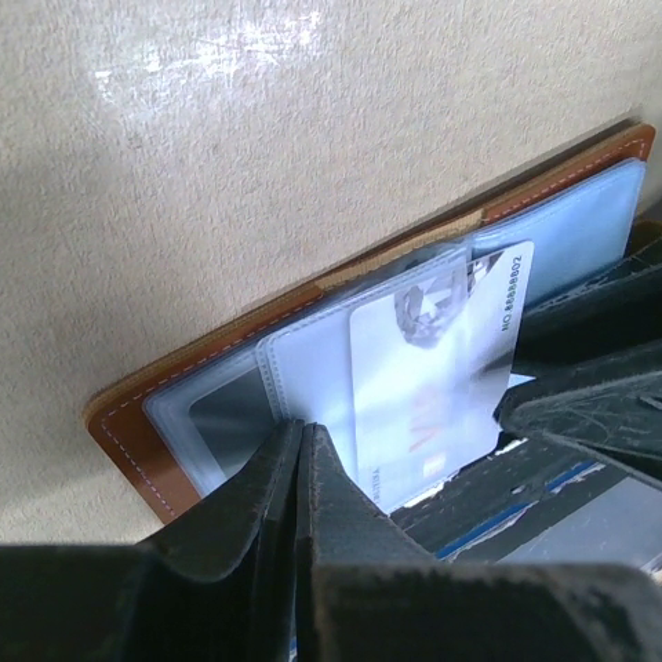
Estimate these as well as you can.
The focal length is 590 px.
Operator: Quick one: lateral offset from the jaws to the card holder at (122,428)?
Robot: 0.037 meters to the left
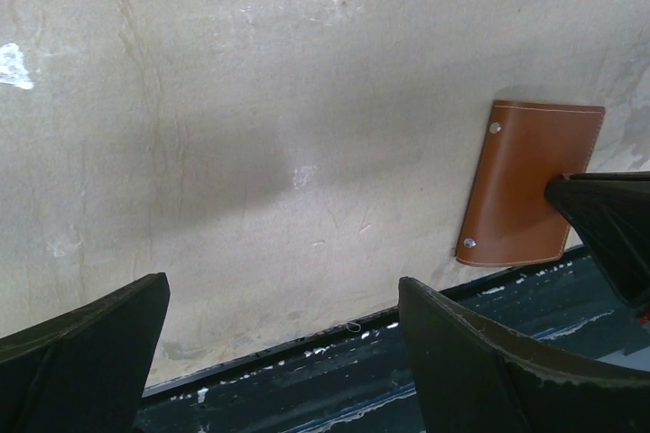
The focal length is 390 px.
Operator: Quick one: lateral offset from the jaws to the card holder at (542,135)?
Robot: 0.152 meters to the right
